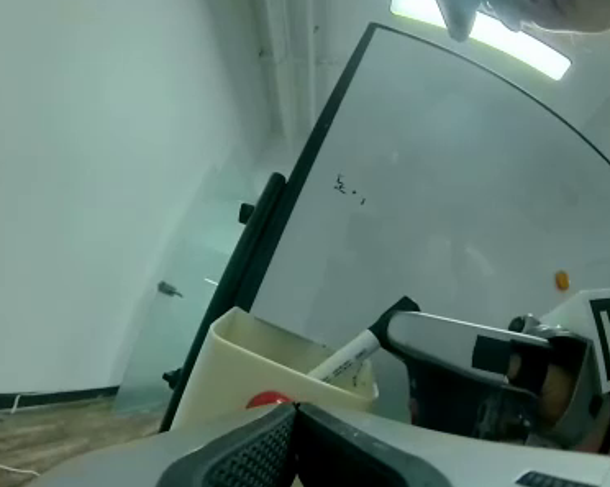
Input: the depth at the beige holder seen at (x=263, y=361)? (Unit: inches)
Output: Somewhere near 5.3 inches.
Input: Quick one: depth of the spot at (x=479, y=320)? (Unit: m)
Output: About 0.265 metres from the camera.
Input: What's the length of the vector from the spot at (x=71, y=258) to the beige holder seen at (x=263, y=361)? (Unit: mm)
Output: Roughly 1607 millimetres in a straight line.
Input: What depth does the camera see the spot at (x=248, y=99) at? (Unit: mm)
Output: I'd estimate 2361 millimetres.
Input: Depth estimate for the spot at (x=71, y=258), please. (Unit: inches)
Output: It's roughly 42.6 inches from the lens.
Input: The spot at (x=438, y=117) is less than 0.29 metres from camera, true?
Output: Nope.
